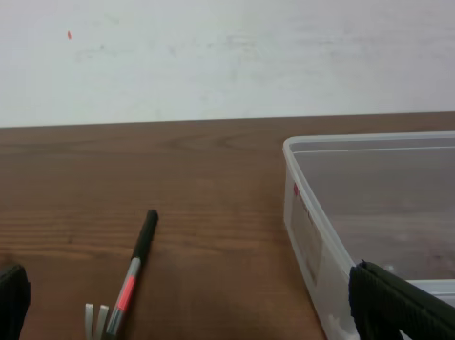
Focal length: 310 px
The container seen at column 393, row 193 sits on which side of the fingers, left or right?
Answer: Right
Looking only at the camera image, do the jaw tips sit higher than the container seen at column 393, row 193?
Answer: No
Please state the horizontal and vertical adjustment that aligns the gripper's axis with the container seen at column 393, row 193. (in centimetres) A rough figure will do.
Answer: Right 23 centimeters, then down 11 centimeters
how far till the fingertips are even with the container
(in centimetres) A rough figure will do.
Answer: 23 centimeters
